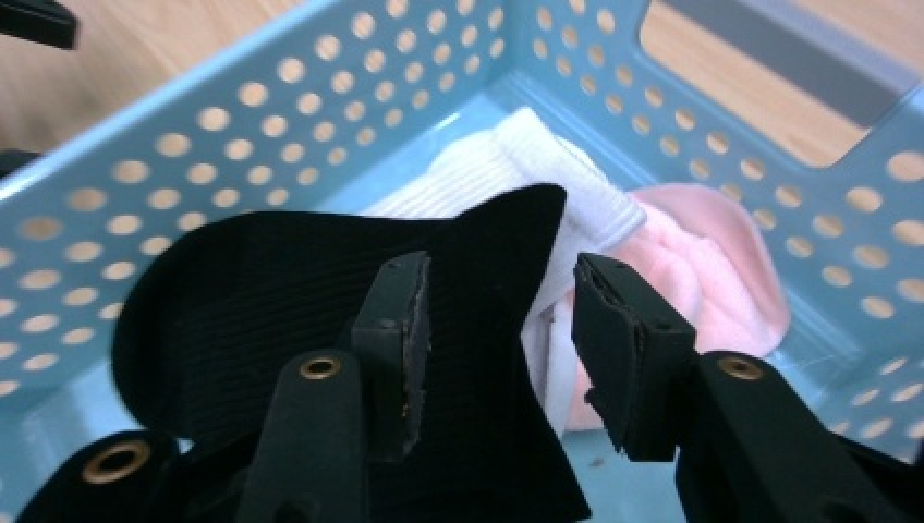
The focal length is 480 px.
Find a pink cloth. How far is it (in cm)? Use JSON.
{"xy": [698, 253], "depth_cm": 17.5}
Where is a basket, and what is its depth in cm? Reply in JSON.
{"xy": [317, 116], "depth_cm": 17.8}
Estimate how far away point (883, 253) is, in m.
0.146
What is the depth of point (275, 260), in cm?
16.9
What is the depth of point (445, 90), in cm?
21.4
